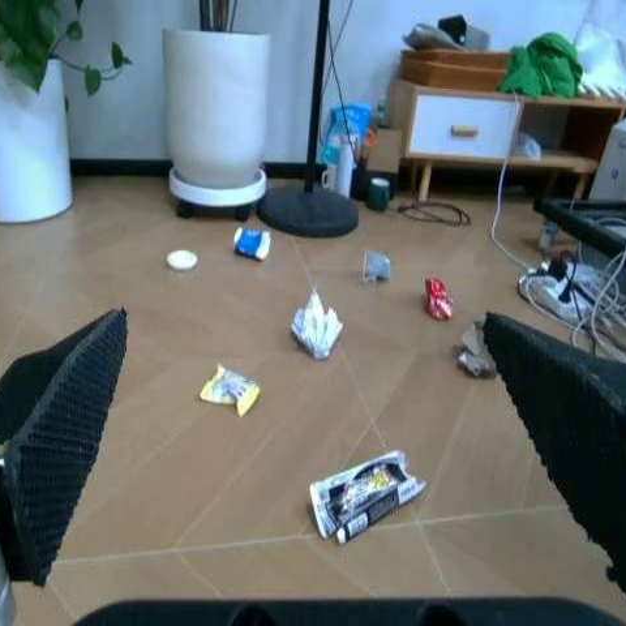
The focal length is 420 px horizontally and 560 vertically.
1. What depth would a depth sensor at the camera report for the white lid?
approx. 133.4 cm
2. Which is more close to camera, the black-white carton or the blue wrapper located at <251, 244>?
the black-white carton
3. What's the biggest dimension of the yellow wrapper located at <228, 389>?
approx. 11.4 cm
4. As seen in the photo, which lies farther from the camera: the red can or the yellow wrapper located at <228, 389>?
the red can
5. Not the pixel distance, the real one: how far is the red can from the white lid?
approx. 78.0 cm
